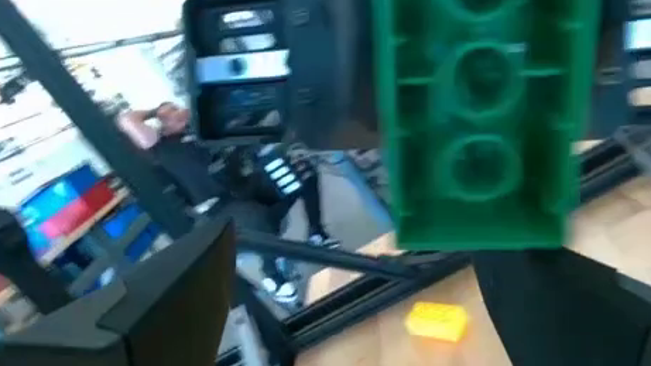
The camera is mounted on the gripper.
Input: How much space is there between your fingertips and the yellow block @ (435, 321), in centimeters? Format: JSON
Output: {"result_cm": 43.0}
